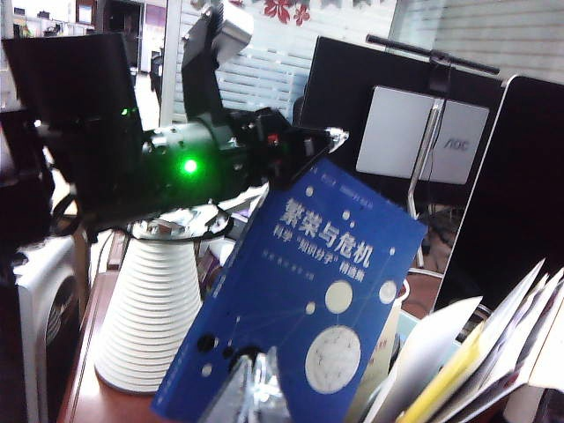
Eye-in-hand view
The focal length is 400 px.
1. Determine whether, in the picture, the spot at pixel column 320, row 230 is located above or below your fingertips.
Above
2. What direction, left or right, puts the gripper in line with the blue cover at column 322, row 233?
Right
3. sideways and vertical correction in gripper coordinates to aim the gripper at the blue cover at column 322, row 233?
0.033 meters to the right / 0.107 meters down
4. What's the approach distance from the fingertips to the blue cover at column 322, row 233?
0.209 meters
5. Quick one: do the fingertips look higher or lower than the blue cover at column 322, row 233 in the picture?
Lower
